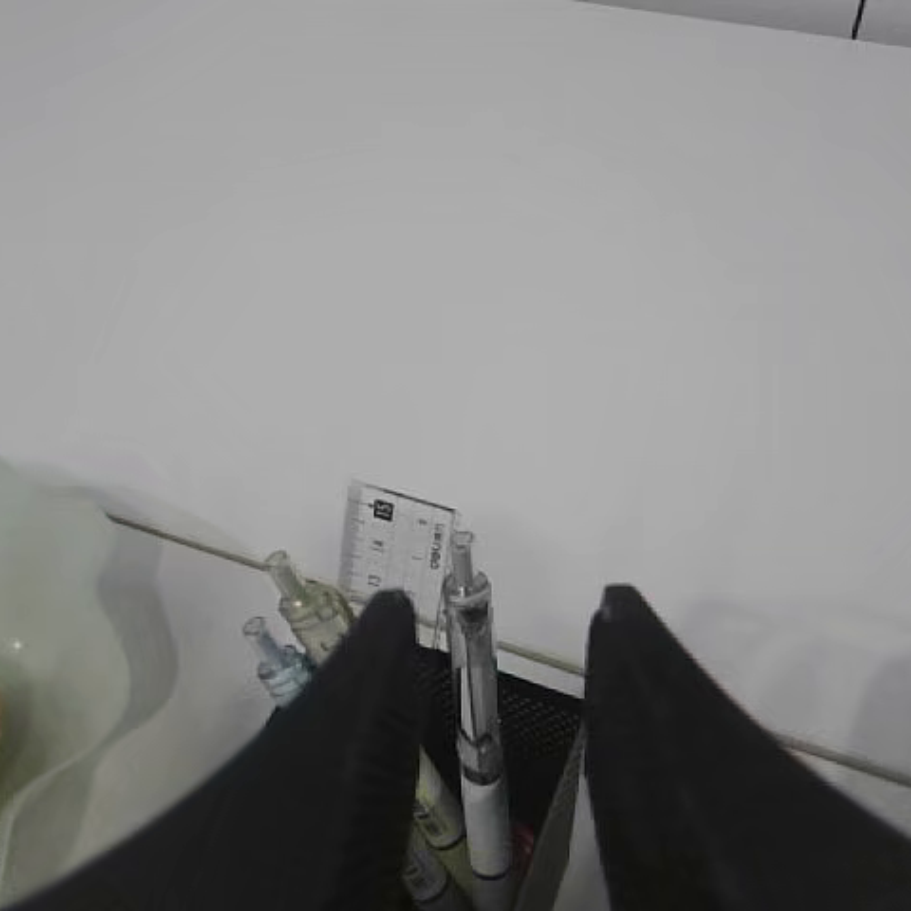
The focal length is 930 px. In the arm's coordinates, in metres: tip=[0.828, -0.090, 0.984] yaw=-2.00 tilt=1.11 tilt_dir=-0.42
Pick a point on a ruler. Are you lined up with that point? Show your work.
Ruler: at (395, 532)
Where the gripper would land if lowered straight down: (506, 897)
Gap right in the picture: about -0.025 m
Gap up in the picture: about 0.069 m
Picture right, in the arm's axes = (cos(yaw), sin(yaw)) = (cos(-2.00), sin(-2.00)) = (-0.416, -0.909)
Picture up, in the arm's axes = (-sin(yaw), cos(yaw)) = (0.909, -0.416)
Move = gap right * picture right + gap up * picture up = -0.025 * (-0.416, -0.909) + 0.069 * (0.909, -0.416) = (0.073, -0.006) m
New position = tip + move = (0.828, -0.090) + (0.073, -0.006) = (0.901, -0.096) m
Distance to move = sqrt(0.073^2 + (-0.006)^2) = 0.073 m
Lined up (within 0.02 m)? 0.073 >= 0.02, so no
